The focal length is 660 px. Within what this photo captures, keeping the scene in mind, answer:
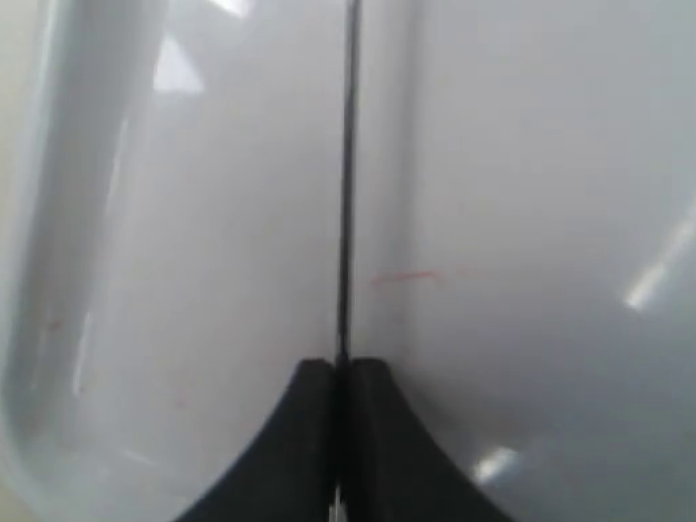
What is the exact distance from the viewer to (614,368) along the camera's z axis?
0.374 feet

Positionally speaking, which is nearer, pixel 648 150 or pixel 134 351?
pixel 648 150

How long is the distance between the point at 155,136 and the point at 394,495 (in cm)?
8.1

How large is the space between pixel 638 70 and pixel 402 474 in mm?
71

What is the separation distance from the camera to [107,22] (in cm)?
12.1

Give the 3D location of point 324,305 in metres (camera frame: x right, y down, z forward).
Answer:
(-0.004, 0.008, 0.124)

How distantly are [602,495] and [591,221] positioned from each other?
0.158 ft

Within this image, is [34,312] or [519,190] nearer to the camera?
[519,190]

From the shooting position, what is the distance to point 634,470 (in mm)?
117

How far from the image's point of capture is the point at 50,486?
139mm

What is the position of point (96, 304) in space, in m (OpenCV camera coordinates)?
(-0.050, 0.009, 0.134)

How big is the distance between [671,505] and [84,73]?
129 mm

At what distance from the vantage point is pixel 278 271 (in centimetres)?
12.5

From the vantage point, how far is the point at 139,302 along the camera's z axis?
13.3cm

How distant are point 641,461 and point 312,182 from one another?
0.07 meters

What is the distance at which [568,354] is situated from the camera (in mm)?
115

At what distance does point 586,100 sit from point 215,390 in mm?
86

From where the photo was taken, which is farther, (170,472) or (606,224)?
(170,472)

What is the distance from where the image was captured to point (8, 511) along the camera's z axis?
5.90 inches

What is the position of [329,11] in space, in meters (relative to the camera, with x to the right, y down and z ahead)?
(-0.003, -0.043, 0.114)

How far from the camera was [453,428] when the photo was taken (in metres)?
0.12
